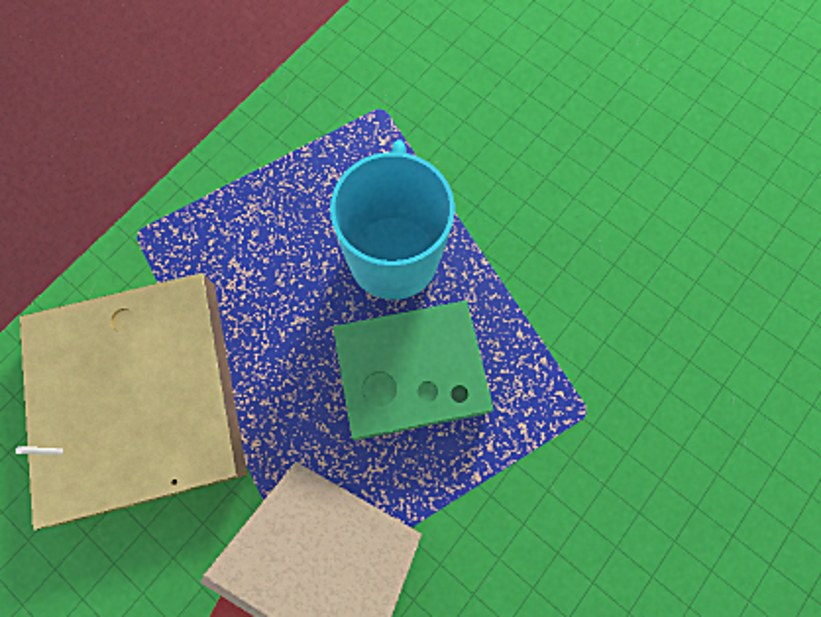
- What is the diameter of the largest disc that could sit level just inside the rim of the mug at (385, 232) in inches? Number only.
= 3.3
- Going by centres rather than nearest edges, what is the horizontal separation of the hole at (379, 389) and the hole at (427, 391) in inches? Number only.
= 1.5
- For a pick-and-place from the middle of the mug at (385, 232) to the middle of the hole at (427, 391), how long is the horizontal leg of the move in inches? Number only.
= 5.0
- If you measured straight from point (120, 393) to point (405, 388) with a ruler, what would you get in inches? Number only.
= 8.7
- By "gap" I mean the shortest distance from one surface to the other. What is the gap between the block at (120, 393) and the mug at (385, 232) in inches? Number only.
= 4.6
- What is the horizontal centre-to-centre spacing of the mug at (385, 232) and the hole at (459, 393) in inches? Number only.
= 5.3
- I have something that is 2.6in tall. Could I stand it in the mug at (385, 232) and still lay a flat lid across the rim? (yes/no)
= yes
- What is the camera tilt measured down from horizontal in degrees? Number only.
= 74
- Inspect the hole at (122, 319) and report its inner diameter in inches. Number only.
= 0.8
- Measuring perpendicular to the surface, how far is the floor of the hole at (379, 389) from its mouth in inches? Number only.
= 0.2
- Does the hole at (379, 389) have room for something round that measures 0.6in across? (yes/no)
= yes
